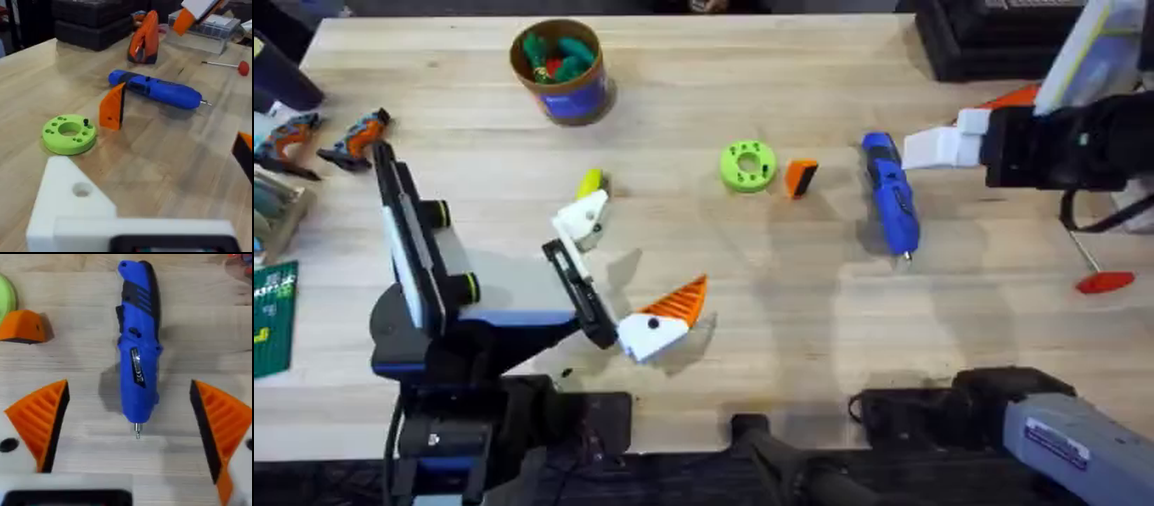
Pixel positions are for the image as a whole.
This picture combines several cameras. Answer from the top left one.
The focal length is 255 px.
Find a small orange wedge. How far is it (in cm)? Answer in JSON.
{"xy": [112, 107], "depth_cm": 43.7}
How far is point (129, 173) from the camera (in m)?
0.380
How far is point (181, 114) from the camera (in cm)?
51.3
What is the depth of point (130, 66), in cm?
67.9
